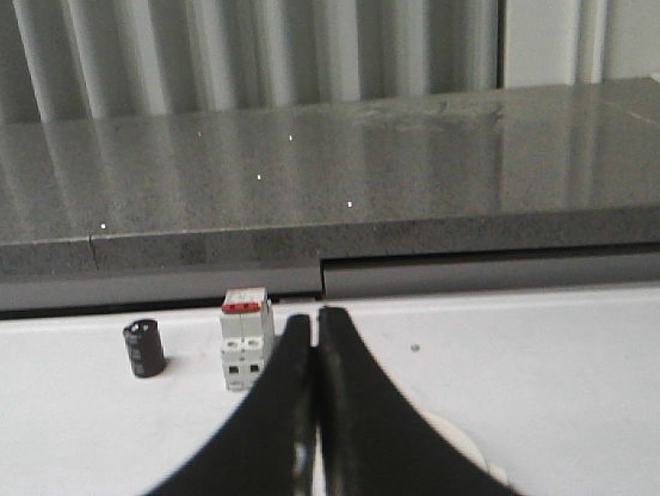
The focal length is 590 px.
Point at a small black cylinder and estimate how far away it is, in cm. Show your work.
Location: (142, 335)
Edge pixels: (138, 321), (150, 376)
Apparent span = √((150 − 138)² + (376 − 321)²) = 56 px
Actual span ≈ 5.1 cm
Distance = focal length × actual span / apparent span = 590 × 5.1 / 56 = 53.7 cm
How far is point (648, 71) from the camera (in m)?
1.151
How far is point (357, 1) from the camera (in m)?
1.080
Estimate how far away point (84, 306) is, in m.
0.641
